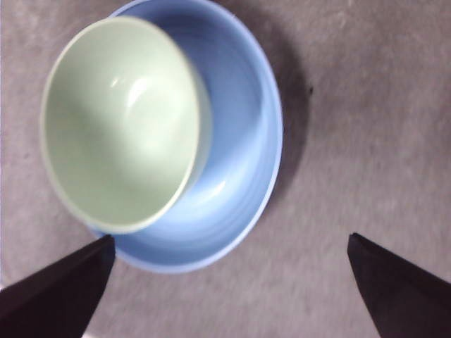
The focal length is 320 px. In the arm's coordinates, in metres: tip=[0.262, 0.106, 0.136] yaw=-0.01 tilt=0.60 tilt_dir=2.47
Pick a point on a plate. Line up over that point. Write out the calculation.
Plate: pixel (215, 215)
Going straight down, the gripper lands at: (306, 209)
Offset right in the picture ~ -0.068 m
Offset up in the picture ~ -0.010 m
Picture right, in the arm's axes = (cos(yaw), sin(yaw)) = (cos(-0.01), sin(-0.01)) = (1.000, -0.010)
Picture up, in the arm's axes = (-sin(yaw), cos(yaw)) = (0.010, 1.000)
Move = offset right * picture right + offset up * picture up = -0.068 * (1.000, -0.010) + (-0.010) * (0.010, 1.000) = (-0.068, -0.009) m
Goal = tip + move = (0.262, 0.106) + (-0.068, -0.009) = (0.194, 0.097) m
Length of the move = sqrt((-0.068)**2 + (-0.009)**2) = 0.069 m
Lined up before moving (within 0.02 m)? 0.069 >= 0.02, so no
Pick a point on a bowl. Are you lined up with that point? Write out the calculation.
Bowl: pixel (125, 117)
Going straight down, the gripper lands at: (306, 209)
Offset right in the picture ~ -0.151 m
Offset up in the picture ~ 0.067 m
Picture right, in the arm's axes = (cos(yaw), sin(yaw)) = (cos(-0.01), sin(-0.01)) = (1.000, -0.010)
Picture up, in the arm's axes = (-sin(yaw), cos(yaw)) = (0.010, 1.000)
Move = offset right * picture right + offset up * picture up = -0.151 * (1.000, -0.010) + 0.067 * (0.010, 1.000) = (-0.150, 0.069) m
Goal = tip + move = (0.262, 0.106) + (-0.150, 0.069) = (0.112, 0.175) m
Length of the move = sqrt((-0.150)**2 + 0.069**2) = 0.165 m
Lined up (within 0.02 m)? 0.165 >= 0.02, so no
